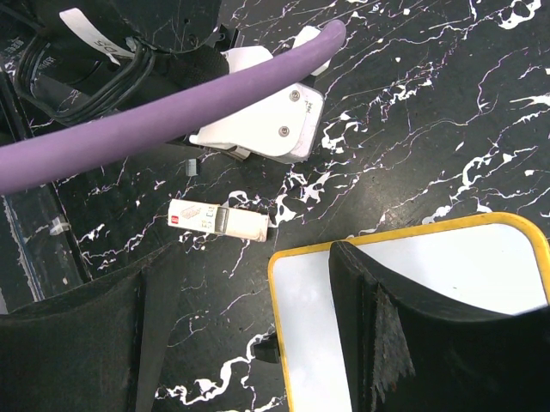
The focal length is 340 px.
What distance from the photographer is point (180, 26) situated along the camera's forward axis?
11.6 centimetres

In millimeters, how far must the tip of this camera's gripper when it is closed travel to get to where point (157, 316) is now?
53

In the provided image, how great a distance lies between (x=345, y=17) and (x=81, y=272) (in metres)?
0.414

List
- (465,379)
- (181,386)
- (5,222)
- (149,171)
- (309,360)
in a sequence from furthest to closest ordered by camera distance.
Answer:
1. (5,222)
2. (149,171)
3. (181,386)
4. (309,360)
5. (465,379)

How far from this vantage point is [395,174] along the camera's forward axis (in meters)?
0.317

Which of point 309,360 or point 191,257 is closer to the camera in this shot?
point 309,360

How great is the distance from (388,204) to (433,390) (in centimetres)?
26.7

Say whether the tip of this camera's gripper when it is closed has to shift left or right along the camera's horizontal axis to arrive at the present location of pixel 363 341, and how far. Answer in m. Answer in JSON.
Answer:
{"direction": "right", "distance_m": 0.033}

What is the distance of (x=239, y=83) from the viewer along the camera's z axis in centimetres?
6.4

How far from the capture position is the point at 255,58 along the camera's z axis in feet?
0.604

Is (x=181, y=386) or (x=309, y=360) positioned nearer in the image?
(x=309, y=360)

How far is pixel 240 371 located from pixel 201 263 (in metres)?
0.117

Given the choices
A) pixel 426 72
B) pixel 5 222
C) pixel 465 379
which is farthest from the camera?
pixel 5 222

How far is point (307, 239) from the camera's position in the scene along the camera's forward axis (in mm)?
333

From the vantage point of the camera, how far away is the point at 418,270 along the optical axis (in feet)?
0.676

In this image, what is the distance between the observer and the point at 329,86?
1.118ft

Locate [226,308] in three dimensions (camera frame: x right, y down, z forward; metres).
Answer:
(-0.051, 0.103, 0.349)

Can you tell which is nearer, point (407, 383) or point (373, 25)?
point (407, 383)

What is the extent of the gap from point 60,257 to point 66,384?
42.0 centimetres

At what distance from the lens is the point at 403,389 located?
7.2 cm

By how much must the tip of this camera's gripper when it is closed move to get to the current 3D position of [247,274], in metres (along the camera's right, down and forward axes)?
(-0.020, 0.050, 0.197)

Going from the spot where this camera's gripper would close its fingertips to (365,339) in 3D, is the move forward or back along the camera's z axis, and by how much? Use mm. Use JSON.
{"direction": "back", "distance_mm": 54}

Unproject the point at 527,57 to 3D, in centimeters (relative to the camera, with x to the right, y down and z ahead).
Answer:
(22.2, -13.4, 29.6)

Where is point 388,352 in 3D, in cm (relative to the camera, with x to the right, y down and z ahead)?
(2.6, 3.3, 7.8)

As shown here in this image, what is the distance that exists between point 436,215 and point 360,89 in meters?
0.141

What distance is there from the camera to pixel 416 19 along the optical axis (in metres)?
0.324

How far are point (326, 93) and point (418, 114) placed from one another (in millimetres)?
91
